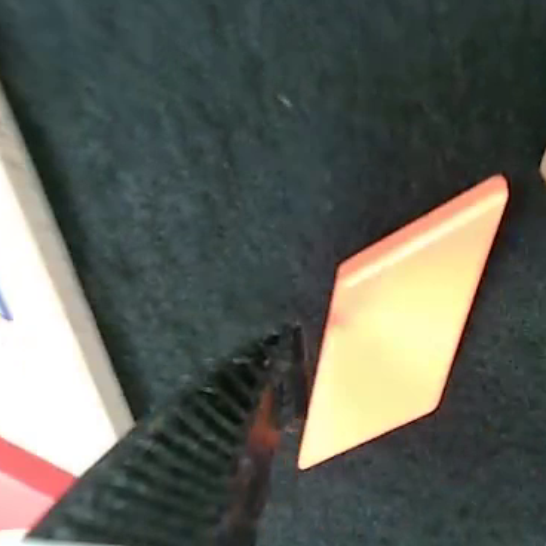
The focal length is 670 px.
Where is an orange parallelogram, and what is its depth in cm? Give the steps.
Pixel: (402, 298)
Opposite edges: (332, 299), (459, 341)
Span in the image = √((459 - 332)² + (341 - 299)²) = 134 px
Actual span ≈ 2.6 cm
Distance = focal length × actual span / span in the image = 670 × 2.6 / 134 = 13.0 cm
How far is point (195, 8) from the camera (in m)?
0.11
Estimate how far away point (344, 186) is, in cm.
12.5
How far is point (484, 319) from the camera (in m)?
0.14
